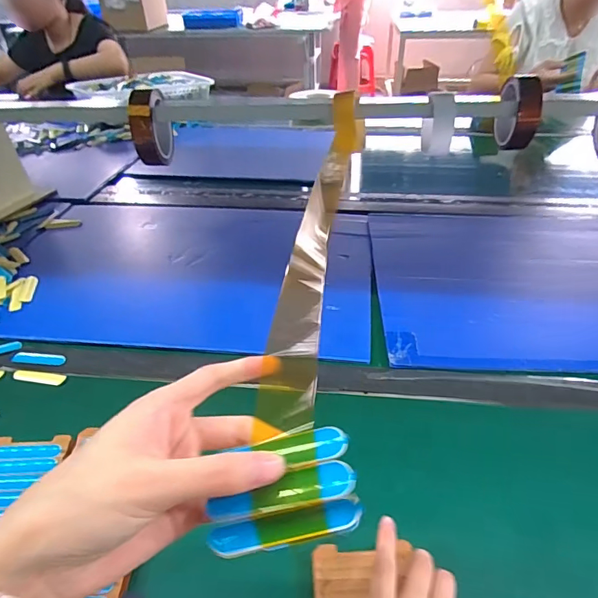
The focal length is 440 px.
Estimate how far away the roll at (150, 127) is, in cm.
63.9
